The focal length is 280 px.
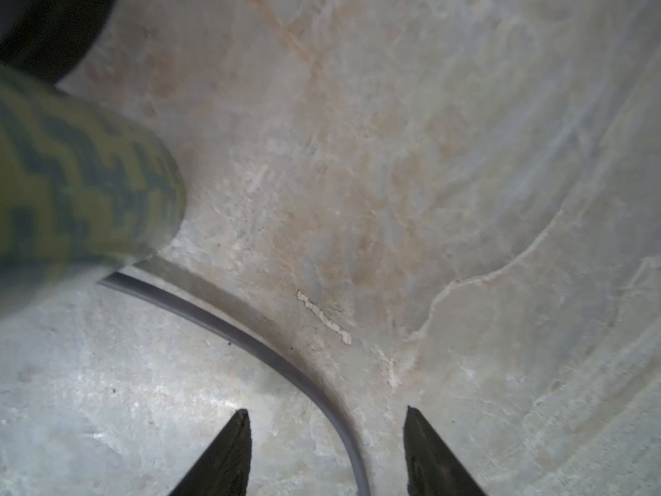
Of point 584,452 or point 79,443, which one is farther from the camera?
point 584,452

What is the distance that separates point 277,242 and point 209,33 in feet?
0.203

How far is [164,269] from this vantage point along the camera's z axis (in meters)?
0.094

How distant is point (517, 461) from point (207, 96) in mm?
195

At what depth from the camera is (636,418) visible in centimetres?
13.7

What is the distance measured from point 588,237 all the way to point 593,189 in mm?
17

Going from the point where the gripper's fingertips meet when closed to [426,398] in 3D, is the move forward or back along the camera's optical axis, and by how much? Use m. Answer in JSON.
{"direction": "forward", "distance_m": 0.026}

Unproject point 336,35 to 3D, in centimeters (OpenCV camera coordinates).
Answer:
(0.2, -6.2, 9.0)

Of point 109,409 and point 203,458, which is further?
point 109,409

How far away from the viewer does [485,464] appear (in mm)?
129

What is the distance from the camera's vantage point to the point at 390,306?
108 mm

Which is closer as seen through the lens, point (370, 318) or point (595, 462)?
point (370, 318)

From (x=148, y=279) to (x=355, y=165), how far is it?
8.1cm

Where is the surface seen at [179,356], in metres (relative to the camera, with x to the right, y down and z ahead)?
(-0.056, 0.038, 0.100)

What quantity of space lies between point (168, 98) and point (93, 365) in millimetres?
90

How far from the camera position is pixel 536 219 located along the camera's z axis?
11.1cm

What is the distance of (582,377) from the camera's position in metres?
0.128

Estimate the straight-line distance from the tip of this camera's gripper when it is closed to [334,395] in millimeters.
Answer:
20

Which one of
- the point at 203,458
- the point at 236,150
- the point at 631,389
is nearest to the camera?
the point at 203,458

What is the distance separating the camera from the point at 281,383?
108mm

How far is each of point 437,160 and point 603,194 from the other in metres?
0.070

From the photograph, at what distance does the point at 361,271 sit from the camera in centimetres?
10.4

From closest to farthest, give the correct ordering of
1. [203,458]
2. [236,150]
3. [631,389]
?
1. [203,458]
2. [236,150]
3. [631,389]

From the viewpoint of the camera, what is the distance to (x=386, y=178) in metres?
0.100

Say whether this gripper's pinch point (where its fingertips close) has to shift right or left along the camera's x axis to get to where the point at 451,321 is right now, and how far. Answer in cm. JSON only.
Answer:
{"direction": "right", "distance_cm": 5.1}

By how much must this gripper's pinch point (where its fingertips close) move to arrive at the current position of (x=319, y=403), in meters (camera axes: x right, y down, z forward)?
(-0.002, 0.003, 0.016)

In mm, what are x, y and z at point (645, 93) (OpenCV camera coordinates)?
(114, -52, 108)
